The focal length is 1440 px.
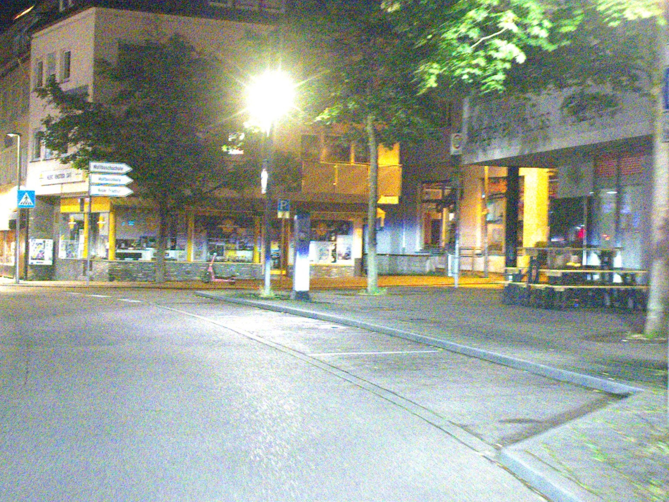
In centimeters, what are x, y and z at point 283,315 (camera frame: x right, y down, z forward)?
(-94, 117, 2642)

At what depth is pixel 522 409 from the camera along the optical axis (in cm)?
1249

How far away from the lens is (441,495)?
332 inches

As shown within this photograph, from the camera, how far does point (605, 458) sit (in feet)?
30.7

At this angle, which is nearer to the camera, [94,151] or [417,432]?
[417,432]

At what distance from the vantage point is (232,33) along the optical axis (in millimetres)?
52983

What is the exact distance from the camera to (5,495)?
839cm

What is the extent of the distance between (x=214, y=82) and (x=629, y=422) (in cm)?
3988

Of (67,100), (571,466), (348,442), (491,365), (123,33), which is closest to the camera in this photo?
(571,466)

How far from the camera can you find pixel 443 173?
212 ft

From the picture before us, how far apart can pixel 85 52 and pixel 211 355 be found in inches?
1453

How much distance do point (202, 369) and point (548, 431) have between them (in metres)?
5.87

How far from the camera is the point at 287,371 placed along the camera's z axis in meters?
16.0

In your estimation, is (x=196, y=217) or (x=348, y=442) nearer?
(x=348, y=442)

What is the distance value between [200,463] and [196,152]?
3674 cm

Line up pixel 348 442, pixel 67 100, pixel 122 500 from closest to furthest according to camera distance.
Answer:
pixel 122 500
pixel 348 442
pixel 67 100

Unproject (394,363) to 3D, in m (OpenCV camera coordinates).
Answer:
(0.70, 1.31, 16.85)

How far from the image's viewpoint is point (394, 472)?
9.29m

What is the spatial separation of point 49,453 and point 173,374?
5.56m

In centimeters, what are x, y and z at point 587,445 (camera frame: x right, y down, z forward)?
(172, 131, 980)

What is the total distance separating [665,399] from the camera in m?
12.1

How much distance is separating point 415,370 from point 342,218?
3833cm

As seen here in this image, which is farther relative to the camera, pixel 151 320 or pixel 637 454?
pixel 151 320
